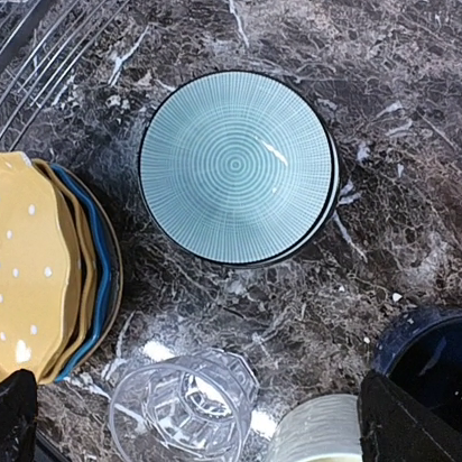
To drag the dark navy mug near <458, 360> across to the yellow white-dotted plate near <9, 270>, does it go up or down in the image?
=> Up
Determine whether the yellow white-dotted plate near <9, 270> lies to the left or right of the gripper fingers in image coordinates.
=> Left
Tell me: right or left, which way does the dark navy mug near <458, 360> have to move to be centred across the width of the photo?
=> Left
